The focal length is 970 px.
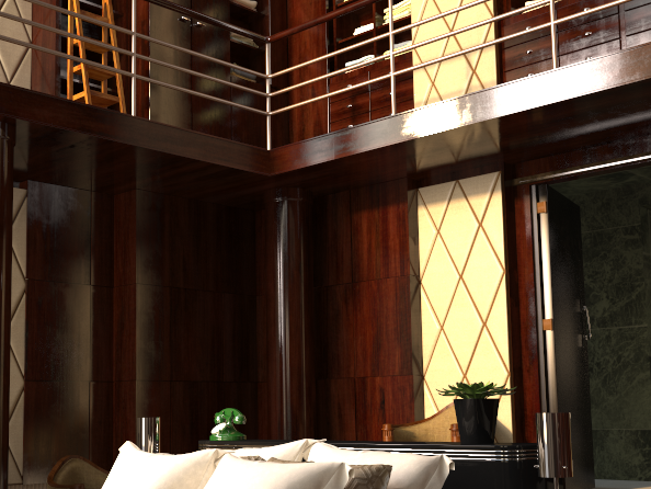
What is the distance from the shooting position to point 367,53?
7028 mm

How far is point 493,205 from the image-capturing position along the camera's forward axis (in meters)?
5.74

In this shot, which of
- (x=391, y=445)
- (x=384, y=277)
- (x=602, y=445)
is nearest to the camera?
(x=391, y=445)

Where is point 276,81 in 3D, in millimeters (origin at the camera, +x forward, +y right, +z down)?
(6970, -350, -1155)

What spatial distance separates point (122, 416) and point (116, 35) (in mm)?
2460

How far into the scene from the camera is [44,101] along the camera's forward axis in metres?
4.81

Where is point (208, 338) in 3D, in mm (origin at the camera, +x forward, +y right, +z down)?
(6462, -783, 628)

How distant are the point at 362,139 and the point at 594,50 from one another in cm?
136

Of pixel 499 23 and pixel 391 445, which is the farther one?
pixel 499 23

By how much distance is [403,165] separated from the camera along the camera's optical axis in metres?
5.77

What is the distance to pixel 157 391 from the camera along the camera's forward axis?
6.08m

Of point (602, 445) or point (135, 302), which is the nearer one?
point (135, 302)

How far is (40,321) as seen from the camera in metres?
5.78

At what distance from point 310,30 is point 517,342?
9.05 ft

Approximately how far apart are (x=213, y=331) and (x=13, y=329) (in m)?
1.38

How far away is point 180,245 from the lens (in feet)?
20.9

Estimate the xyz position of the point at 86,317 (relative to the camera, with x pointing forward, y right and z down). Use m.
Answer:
(6.03, -1.51, 0.46)

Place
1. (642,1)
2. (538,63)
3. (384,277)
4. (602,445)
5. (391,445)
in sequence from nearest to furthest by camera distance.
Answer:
1. (391,445)
2. (642,1)
3. (538,63)
4. (384,277)
5. (602,445)

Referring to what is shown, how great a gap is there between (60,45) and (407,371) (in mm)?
2882

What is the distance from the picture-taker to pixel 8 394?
181 inches

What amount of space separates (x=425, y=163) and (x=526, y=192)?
607 mm

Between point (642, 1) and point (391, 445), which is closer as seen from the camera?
point (391, 445)

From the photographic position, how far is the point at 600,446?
681 centimetres
